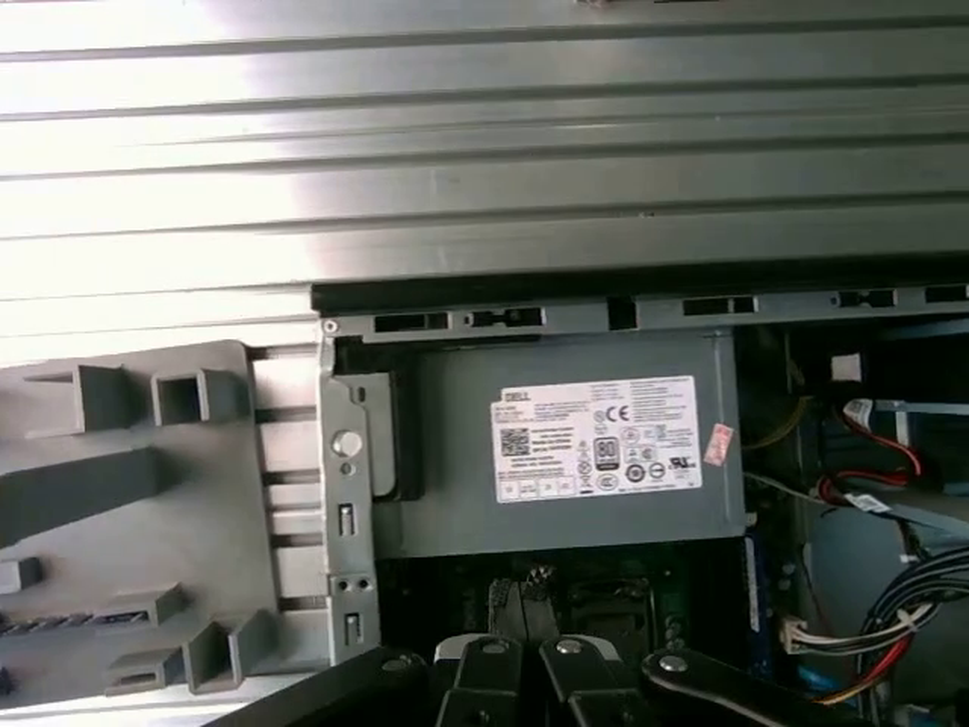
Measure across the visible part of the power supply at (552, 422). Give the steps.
Physical span: about 7.9 cm
Edges: (548, 335), (560, 546)
Span in pixels = sqrt((560 - 548)^2 + (546 - 335)^2) = 211 px
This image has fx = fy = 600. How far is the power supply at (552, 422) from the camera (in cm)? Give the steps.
Depth = focal length * physical span / span in pixels = 600 * 7.9 / 211 = 22.5 cm
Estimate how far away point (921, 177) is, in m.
0.39
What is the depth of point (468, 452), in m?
0.22
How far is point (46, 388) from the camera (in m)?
0.37
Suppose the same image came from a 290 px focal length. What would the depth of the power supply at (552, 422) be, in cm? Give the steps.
Depth = focal length * physical span / span in pixels = 290 * 7.9 / 211 = 10.9 cm
